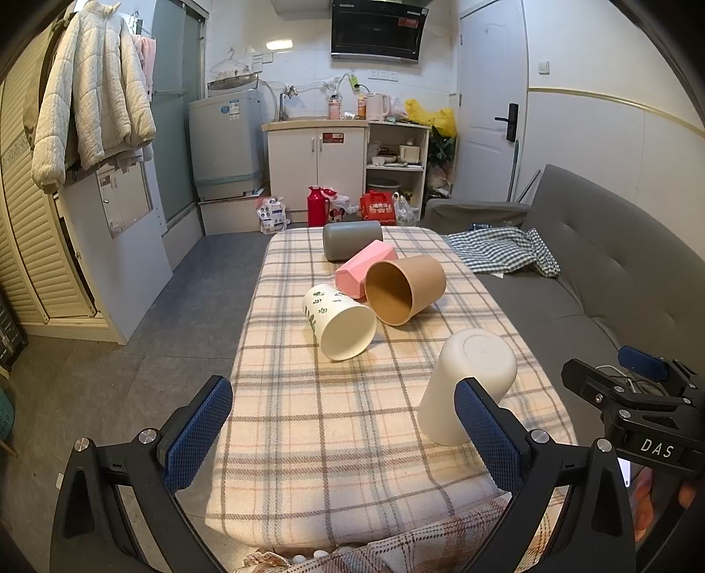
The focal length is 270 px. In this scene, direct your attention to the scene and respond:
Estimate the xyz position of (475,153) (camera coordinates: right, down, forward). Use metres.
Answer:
(0.963, -1.079, 1.595)

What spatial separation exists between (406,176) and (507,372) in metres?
2.161

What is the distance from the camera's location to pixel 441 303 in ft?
1.324

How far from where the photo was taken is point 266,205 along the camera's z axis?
175.8cm

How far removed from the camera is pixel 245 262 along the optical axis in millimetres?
1510

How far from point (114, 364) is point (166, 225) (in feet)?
2.965

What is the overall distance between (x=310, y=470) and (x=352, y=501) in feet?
0.154

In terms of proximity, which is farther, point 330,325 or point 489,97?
point 489,97

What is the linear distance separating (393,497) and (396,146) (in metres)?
2.236

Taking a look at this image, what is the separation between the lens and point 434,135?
68.04 inches

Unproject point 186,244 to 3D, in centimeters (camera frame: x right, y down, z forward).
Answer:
(-107.3, -39.0, 161.2)

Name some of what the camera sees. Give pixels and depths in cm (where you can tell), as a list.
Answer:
- white cup [478, 358]: 18.6 cm
- pink box [361, 269]: 38.0 cm
- checked cloth [353, 423]: 24.6 cm
- brown cup [406, 284]

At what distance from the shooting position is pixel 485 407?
0.268 ft

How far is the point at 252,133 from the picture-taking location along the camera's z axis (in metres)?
1.536

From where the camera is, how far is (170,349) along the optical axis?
95.5cm

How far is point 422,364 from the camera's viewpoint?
0.307m

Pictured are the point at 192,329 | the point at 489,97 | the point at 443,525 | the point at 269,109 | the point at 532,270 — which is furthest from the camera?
the point at 269,109

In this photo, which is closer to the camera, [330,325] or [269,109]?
[330,325]
